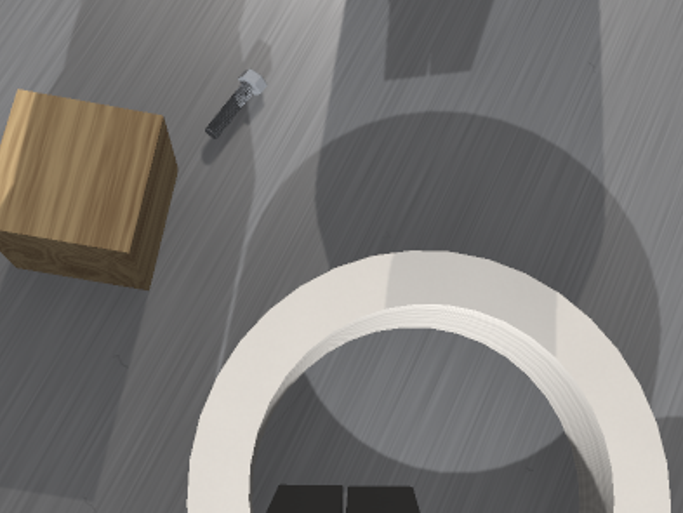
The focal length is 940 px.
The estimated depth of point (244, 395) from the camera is eight inches.
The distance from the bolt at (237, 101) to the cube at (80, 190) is two inches.
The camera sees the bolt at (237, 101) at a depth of nine inches.
